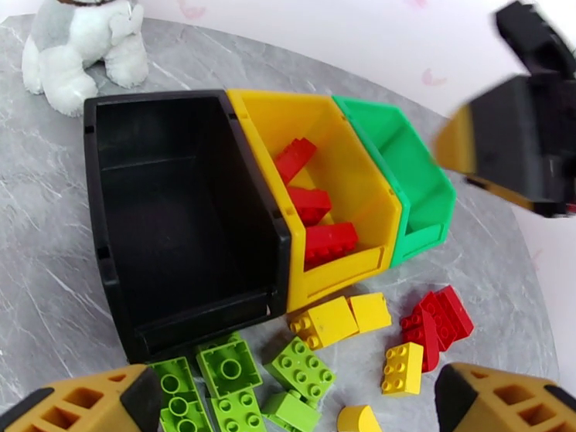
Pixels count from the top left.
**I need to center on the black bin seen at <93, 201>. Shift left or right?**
left

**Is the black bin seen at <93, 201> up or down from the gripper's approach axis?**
up

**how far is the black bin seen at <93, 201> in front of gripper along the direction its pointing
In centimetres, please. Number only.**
8.8

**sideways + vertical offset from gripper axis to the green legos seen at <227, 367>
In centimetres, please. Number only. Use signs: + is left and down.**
4.7, 8.1

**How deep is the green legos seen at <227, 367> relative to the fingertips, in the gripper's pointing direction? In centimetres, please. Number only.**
6.8

